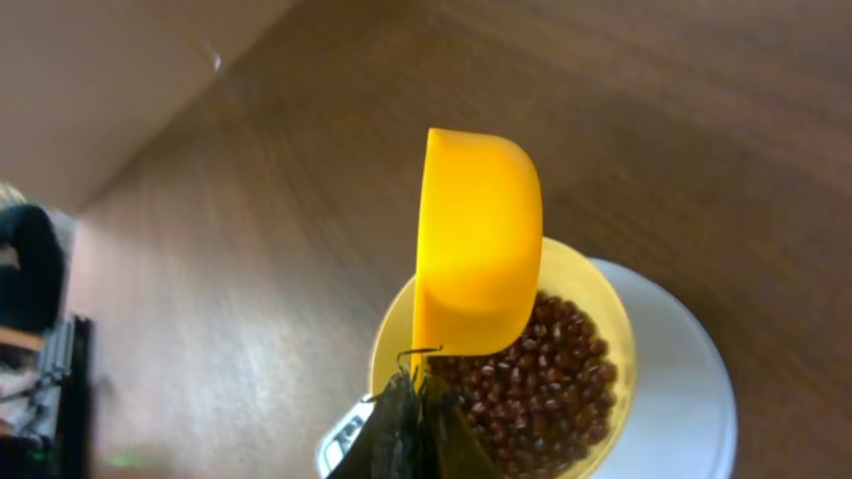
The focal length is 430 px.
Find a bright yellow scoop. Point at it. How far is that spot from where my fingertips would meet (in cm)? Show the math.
Where the fingertips would meet: at (421, 397), depth ≈ 9.5 cm
Bright yellow scoop: at (481, 200), depth ≈ 11.4 cm
Forward = object depth - fingertip depth = 11.4 - 9.5 = 1.9 cm
Right of the fingertips ≈ 1.6 cm
Down from the fingertips ≈ -4.5 cm
Total distance = √(forward² + right² + down²) = √(1.9² + 1.6² + (-4.5)²) = 5.1 cm
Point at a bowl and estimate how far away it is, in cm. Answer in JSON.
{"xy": [573, 280], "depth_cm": 20.4}
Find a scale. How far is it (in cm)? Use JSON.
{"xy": [675, 445], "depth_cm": 17.6}
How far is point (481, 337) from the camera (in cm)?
11.4
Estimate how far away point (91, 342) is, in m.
0.534
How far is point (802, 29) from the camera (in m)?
0.289
